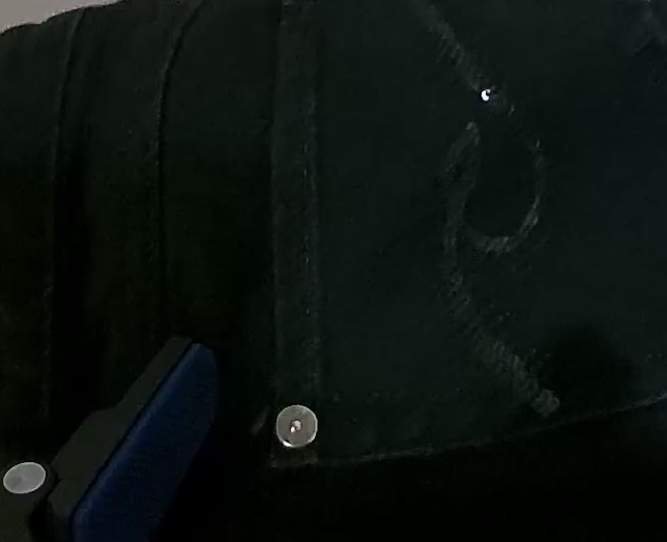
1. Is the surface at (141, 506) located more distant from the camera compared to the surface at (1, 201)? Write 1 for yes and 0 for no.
0
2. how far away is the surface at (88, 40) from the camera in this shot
I'd say 169 mm.
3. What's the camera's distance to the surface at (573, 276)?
Around 146 mm.
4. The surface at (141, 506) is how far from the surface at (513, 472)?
Estimated: 84 mm.
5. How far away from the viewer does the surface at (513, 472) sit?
136 mm, roughly.
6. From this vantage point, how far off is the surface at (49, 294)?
156 mm or so.
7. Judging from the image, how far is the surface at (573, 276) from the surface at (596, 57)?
62 mm or so.
